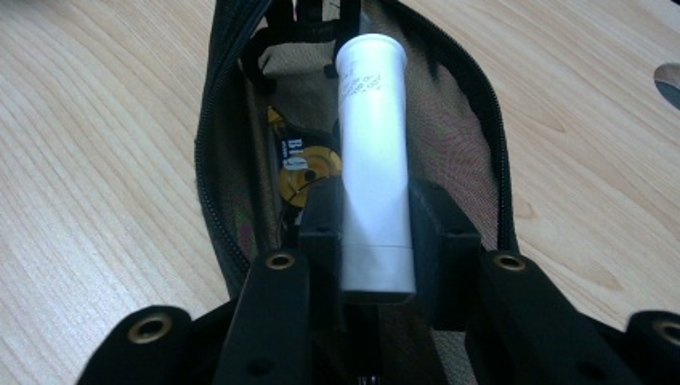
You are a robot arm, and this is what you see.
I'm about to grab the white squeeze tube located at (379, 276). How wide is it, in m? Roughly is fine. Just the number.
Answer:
0.02
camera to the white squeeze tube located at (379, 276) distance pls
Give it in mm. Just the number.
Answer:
90
